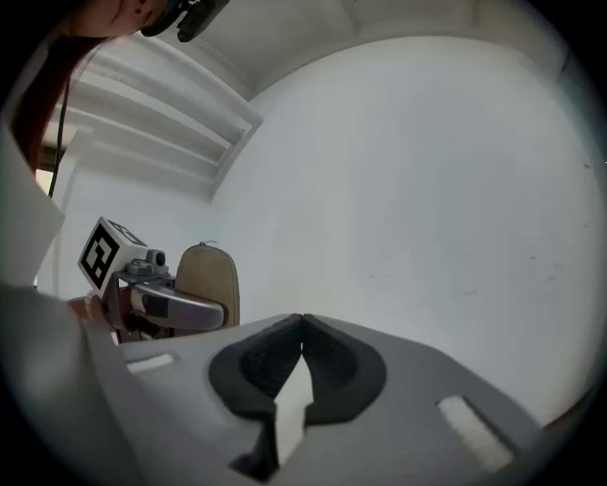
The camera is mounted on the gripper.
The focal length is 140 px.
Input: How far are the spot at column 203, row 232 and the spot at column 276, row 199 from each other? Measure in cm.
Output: roughly 66.4 cm
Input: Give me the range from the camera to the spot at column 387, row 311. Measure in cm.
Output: Around 36.9 cm.
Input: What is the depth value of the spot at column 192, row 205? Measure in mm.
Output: 848 mm from the camera.
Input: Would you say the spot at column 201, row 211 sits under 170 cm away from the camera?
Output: yes
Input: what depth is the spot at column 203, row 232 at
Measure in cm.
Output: Approximately 91.0 cm.
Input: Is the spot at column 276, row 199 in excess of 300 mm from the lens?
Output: yes
